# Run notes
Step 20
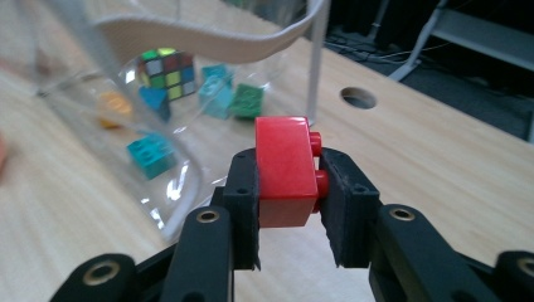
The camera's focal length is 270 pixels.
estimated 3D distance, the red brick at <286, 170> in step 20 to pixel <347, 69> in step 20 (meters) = 0.368
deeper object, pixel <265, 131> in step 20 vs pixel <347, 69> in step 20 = pixel <347, 69> in step 20
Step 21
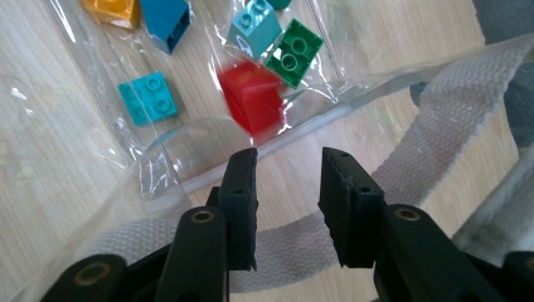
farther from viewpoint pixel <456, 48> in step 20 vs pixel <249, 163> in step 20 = pixel <456, 48> in step 20
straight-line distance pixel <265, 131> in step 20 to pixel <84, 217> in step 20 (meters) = 0.190
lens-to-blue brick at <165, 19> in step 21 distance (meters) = 0.186
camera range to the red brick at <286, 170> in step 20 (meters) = 0.093
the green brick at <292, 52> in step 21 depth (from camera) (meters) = 0.218
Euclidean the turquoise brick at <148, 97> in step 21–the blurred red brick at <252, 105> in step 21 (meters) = 0.075
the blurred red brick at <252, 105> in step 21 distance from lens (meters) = 0.206
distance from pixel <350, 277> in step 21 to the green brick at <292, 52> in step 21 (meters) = 0.216
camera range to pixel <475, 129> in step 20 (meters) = 0.354
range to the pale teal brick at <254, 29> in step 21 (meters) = 0.201
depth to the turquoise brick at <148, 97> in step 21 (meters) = 0.195
